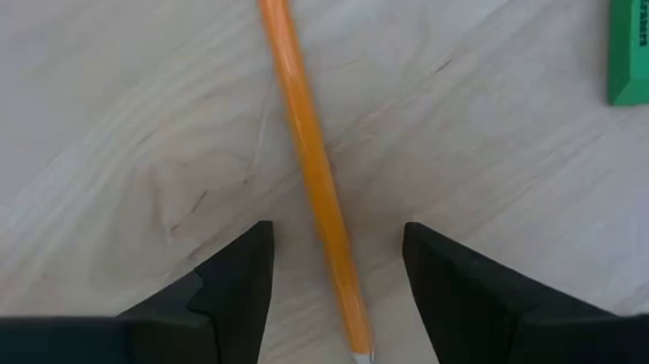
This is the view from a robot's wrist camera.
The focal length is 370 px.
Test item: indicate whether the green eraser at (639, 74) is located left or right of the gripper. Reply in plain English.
To bring the tool in line with the green eraser at (639, 74), nudge it right.
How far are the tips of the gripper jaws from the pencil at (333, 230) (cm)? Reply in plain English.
The Euclidean distance from the gripper fingertips to the pencil at (333, 230) is 1.5 cm.
